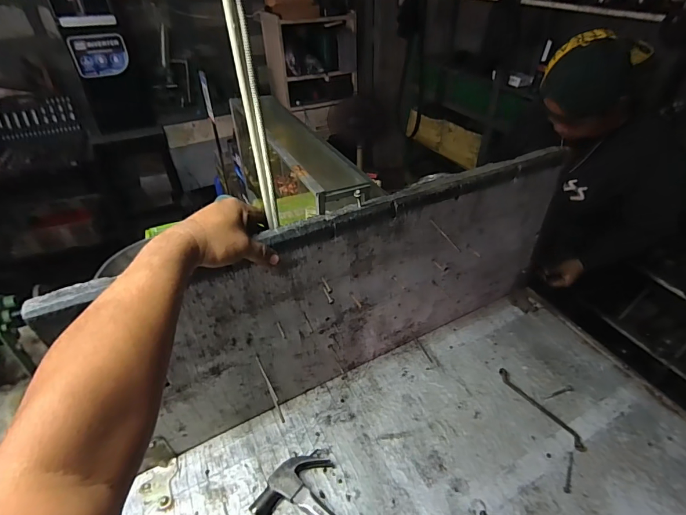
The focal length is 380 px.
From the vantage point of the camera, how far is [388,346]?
847 mm

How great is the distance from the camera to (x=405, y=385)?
31.37 inches

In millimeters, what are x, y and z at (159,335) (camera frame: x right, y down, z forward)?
(-165, 70, 363)

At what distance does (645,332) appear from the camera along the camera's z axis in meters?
1.451

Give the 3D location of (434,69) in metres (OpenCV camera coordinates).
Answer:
(0.456, -0.933, 1.840)

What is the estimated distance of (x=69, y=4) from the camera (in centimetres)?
216.0

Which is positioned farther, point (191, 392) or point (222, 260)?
point (191, 392)

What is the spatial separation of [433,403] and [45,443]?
647mm

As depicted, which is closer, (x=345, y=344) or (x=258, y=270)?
(x=258, y=270)

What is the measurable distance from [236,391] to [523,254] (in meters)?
0.689

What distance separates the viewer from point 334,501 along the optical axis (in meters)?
0.644

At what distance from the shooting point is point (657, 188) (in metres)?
1.175

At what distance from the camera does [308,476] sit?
0.677 meters

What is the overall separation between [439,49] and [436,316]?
1.783 m

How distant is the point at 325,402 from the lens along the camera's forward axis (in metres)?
0.780

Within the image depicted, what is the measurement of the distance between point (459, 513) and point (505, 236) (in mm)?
516

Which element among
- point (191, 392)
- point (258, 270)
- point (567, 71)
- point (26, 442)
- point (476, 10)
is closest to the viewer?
point (26, 442)

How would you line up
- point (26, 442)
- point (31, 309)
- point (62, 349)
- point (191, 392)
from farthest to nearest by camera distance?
point (191, 392) > point (31, 309) > point (62, 349) > point (26, 442)

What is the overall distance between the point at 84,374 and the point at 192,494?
0.480 metres

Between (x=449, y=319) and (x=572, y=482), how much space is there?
380 millimetres

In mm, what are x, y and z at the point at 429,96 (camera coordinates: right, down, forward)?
(453, -840, 1931)

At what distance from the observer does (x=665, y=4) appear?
3.131 feet

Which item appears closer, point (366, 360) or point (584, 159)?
point (366, 360)
